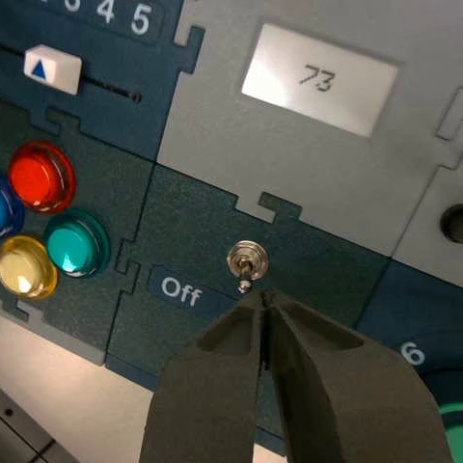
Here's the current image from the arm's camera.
is the top switch thinner than 1.1 in across -> Yes.
Give me the depth of the white slider. (in inches) Tell me briefly. -> The camera is 6.0 in from the white slider.
